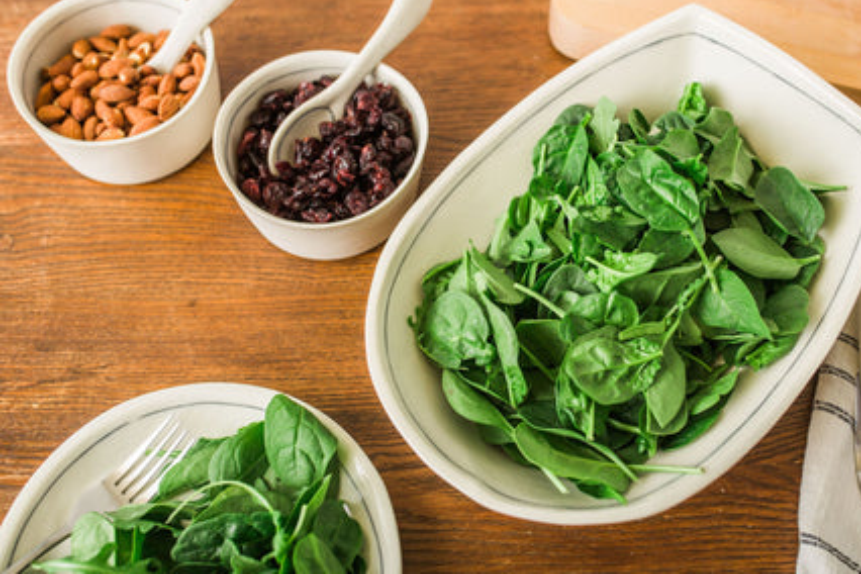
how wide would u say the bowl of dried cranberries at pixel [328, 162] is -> Maybe 9.9cm.
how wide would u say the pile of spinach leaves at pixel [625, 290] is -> Maybe 16.3cm.
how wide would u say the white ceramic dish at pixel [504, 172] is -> Maybe 17.9cm.
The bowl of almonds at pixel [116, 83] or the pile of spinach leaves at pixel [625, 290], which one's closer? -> the pile of spinach leaves
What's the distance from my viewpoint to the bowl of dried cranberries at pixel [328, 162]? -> 56.5cm.
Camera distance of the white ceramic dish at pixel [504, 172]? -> 54.9cm, roughly.
